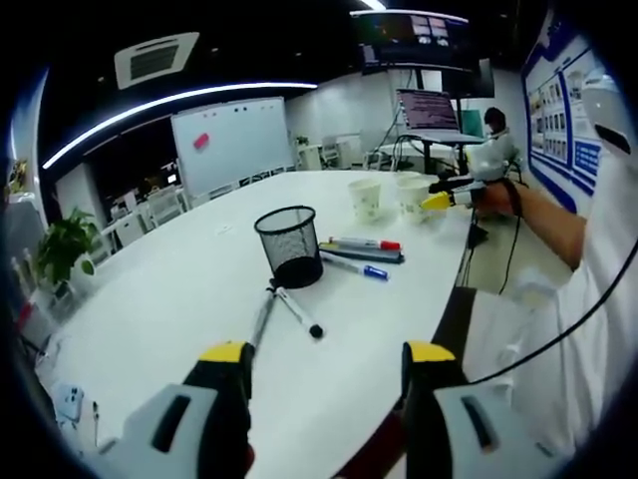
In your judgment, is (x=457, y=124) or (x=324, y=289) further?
(x=457, y=124)

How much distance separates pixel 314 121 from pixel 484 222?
531.6 centimetres

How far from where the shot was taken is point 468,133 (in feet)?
3.850

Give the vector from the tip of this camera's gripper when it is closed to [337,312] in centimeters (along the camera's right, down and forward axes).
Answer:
(1.6, 3.6, 12.7)

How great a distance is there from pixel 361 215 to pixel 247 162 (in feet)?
4.025

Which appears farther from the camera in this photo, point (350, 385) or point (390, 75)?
point (390, 75)

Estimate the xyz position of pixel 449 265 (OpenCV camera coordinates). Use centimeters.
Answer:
(18.9, 3.5, 28.4)

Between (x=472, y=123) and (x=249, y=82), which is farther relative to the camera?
(x=249, y=82)

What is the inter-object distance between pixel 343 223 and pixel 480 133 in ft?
4.904

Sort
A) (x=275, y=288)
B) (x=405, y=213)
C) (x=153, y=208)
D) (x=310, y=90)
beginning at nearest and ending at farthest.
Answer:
(x=275, y=288)
(x=405, y=213)
(x=153, y=208)
(x=310, y=90)

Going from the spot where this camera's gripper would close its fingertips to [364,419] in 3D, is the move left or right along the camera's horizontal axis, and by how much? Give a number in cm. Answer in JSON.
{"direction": "right", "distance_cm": 3.4}

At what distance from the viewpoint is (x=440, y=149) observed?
1.541 m

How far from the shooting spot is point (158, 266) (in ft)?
1.442

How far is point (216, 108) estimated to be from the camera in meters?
1.065

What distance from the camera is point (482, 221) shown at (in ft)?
6.255

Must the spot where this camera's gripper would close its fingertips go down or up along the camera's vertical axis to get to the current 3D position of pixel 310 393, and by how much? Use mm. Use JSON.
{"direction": "down", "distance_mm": 91}

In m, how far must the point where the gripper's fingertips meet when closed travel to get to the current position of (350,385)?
0.094

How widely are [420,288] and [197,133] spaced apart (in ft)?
4.798

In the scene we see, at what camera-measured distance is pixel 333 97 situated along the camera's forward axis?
476.2 cm

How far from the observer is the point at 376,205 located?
444 mm

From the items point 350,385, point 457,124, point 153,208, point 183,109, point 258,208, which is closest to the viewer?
point 350,385

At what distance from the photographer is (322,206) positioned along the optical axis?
1.992 ft

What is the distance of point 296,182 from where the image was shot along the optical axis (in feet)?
3.275

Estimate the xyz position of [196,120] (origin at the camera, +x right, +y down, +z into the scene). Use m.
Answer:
(-0.847, -0.800, 1.000)

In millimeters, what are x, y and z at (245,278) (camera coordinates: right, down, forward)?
(-141, 62, 344)

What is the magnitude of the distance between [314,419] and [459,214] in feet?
1.641

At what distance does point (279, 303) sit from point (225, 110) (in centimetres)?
145.0
